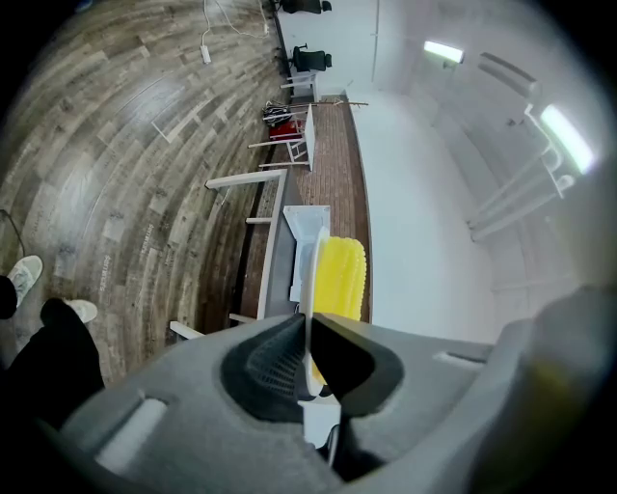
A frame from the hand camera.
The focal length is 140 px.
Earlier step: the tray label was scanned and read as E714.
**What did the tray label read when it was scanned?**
E714

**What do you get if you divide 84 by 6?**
84 divided by 6 is 14.

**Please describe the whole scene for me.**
The view is a sideways, fisheye look at a bright room with white walls, lit ceiling lights and a wood-look floor. In front, a grey gripper with dark fingers has hold of something white and thin next to a bumpy yellow object. Tables and office chairs stand farther back, and someone's dark trousers and pale shoes show at one edge.

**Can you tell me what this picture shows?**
A gripper with dark fingers is holding a white, plate-like item by its edge, with something yellow and ridged beside it, in a room with a wood-look floor.

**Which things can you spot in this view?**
I can see a gripper, a yellow ridged object, a white plate-like item, tables, dark office chairs, ceiling lights and a person's legs and shoes.

**quick q: the corn at (342, 281) under 0.062 m from the cam?**
no

